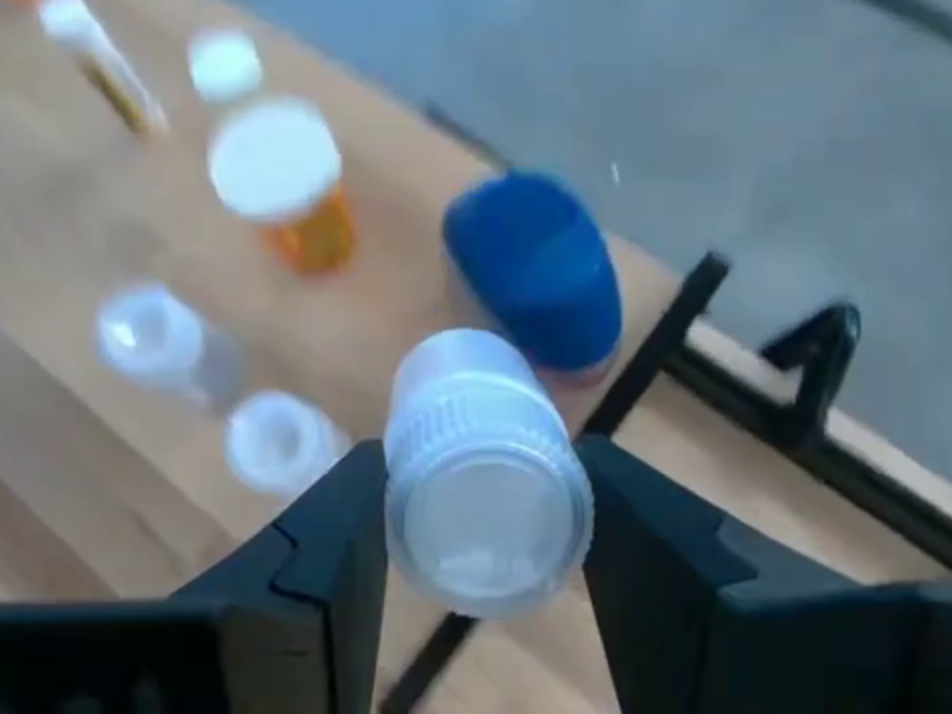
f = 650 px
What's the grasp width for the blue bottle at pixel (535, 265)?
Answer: 3.9 cm
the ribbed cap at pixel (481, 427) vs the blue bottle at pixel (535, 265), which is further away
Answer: the blue bottle
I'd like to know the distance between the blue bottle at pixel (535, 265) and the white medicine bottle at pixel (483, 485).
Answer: 10.3 cm
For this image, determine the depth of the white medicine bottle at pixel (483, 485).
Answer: 9.1 cm
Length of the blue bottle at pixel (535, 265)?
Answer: 6.4 cm
